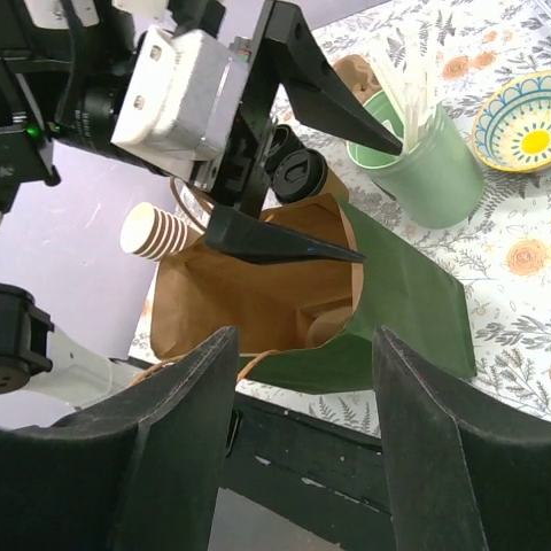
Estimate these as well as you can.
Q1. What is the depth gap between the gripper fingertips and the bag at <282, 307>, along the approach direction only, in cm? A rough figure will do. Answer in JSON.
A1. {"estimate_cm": 26}

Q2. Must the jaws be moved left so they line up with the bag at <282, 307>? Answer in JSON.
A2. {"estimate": true}

